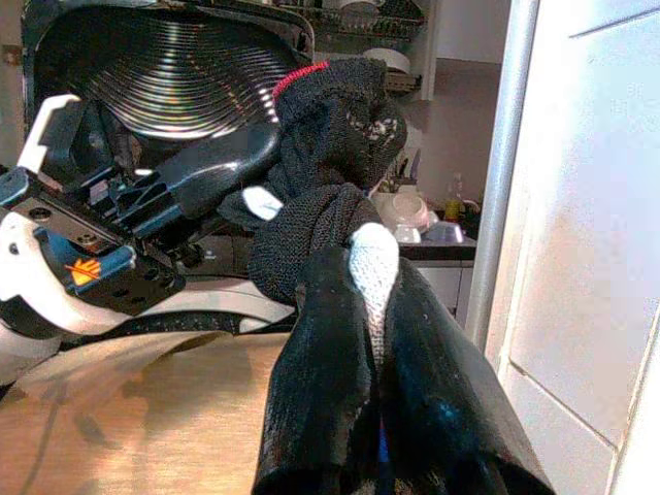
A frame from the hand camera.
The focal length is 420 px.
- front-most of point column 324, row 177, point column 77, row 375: point column 324, row 177
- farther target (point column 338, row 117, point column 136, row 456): point column 136, row 456
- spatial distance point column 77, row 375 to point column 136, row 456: 96 mm
